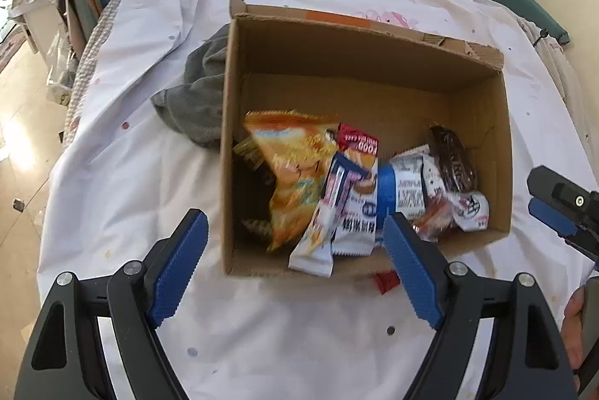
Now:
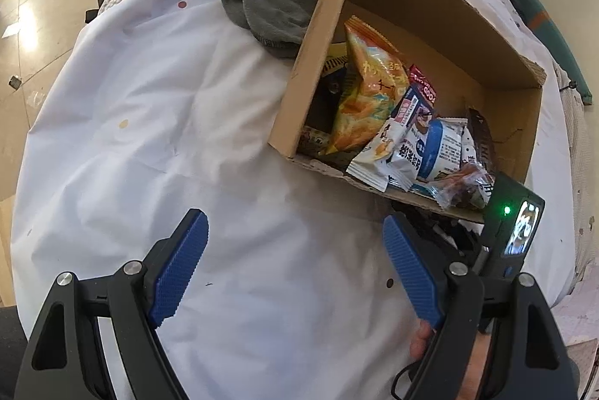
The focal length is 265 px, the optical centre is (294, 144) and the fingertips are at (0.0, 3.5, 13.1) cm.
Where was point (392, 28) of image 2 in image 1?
[320, 83]
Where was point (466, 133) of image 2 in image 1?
[426, 165]
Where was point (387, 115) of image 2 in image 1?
[318, 196]
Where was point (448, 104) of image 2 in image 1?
[405, 134]
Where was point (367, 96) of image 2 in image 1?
[287, 188]
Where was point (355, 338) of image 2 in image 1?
[366, 388]
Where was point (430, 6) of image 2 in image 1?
[340, 50]
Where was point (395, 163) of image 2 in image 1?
[343, 239]
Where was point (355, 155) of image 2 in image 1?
[294, 248]
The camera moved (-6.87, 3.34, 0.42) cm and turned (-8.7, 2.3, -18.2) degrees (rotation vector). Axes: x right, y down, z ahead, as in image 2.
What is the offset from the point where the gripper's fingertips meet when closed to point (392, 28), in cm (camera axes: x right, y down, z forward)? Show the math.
In image 1: (320, 83)
Lens distortion: too large to triangulate
Estimated depth ~ 26.8 cm
Right of the camera ~ 11.3 cm
Down from the camera ~ -13.2 cm
Offset = (right, down, depth) - fingertips = (11.3, -13.2, 26.8) - (0.0, 3.5, 13.1) = (11.3, -16.7, 13.7) cm
Would the fingertips close on that exact spot? no
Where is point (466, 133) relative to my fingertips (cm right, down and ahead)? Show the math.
In image 1: (426, 165)
Lens distortion: too large to triangulate
Estimated depth ~ 23.1 cm
Right of the camera ~ 17.7 cm
Down from the camera ~ -1.1 cm
Offset = (right, down, depth) - fingertips = (17.7, -1.1, 23.1) - (0.0, 3.5, 13.1) = (17.7, -4.6, 10.0) cm
Would the fingertips close on that exact spot? no
